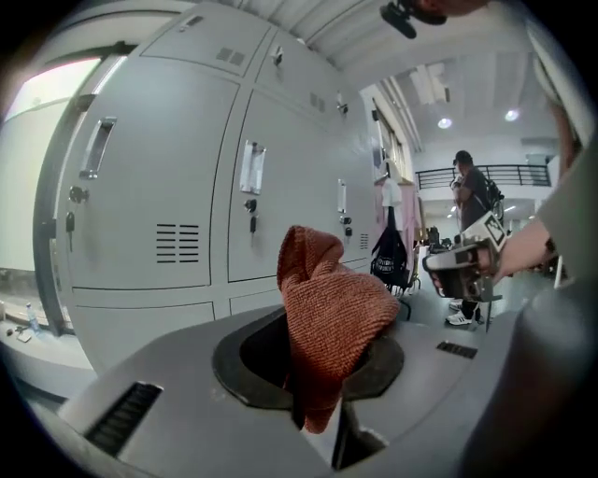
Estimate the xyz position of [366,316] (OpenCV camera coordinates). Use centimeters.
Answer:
(3.5, 4.1, 6.5)

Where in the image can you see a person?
(470, 190)

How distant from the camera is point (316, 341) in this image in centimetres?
6.7

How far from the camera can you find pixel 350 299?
0.071 meters

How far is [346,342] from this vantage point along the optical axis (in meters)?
0.062

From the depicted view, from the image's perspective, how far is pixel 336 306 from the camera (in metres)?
0.070

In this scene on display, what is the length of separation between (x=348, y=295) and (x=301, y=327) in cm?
3.2

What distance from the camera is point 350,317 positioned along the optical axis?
0.215 ft

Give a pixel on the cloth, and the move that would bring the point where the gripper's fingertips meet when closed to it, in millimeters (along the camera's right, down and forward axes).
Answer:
(330, 312), offset (8, -14, -41)

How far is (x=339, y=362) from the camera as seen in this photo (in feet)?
0.195

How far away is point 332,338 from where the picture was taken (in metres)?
0.064

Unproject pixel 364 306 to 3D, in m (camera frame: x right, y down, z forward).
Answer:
(0.035, 0.037, 0.068)

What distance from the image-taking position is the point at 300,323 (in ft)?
0.238

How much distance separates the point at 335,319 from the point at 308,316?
1.5 cm
